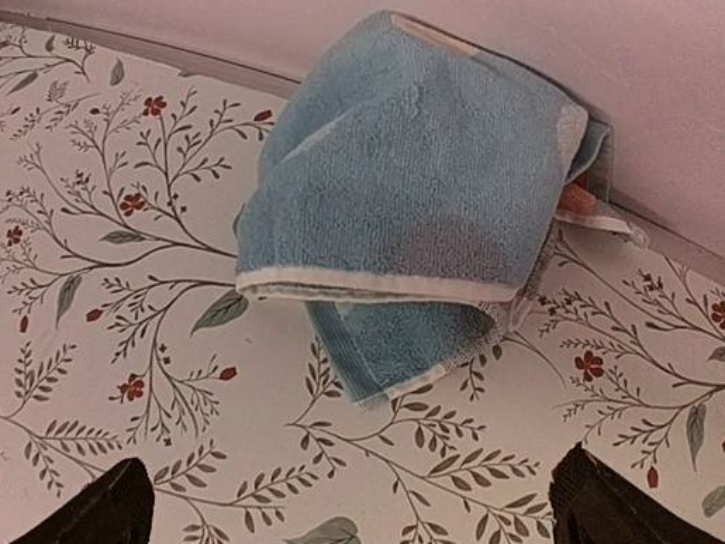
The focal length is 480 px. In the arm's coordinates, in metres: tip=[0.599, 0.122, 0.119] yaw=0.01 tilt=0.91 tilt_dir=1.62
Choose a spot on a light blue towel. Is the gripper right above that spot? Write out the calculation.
Light blue towel: at (421, 157)
Where the gripper would land: (366, 478)
Offset right in the picture ≈ 0.027 m
Offset up in the picture ≈ 0.113 m
Picture right, in the arm's axes = (cos(yaw), sin(yaw)) = (cos(0.01), sin(0.01)) = (1.000, 0.010)
Picture up, in the arm's axes = (-sin(yaw), cos(yaw)) = (-0.010, 1.000)
Move = offset right · picture right + offset up · picture up = 0.027 · (1.000, 0.010) + 0.113 · (-0.010, 1.000) = (0.026, 0.113) m
Target = tip + move = (0.599, 0.122) + (0.026, 0.113) = (0.625, 0.235) m
Length of the move = √(0.026² + 0.113²) = 0.116 m
Lined up (within 0.02 m)? 0.116 ≥ 0.02, so no
